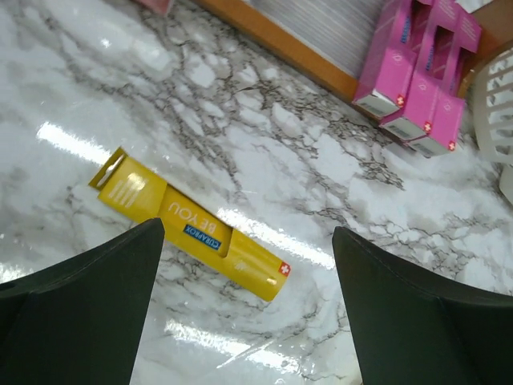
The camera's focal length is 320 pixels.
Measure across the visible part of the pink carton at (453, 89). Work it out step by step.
True size ~ 15.9 cm
Edges: (428, 156), (478, 25)
Apparent size = sqrt((478 - 428)**2 + (156 - 25)**2) = 140 px
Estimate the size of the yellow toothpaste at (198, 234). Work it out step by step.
True size ~ 16.5 cm
Edges: (102, 168), (278, 290)
Apparent size = sqrt((278 - 102)**2 + (290 - 168)**2) = 214 px
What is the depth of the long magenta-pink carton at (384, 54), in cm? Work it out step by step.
True size ~ 4.5 cm
Edges: (368, 50), (413, 63)
Apparent size = sqrt((413 - 368)**2 + (63 - 50)**2) = 47 px
Distance from the camera = focal length * true size / apparent size = 320 * 4.5 / 47 = 30.6 cm
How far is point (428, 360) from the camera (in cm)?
6.8
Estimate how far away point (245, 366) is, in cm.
28.5
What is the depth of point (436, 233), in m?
0.38
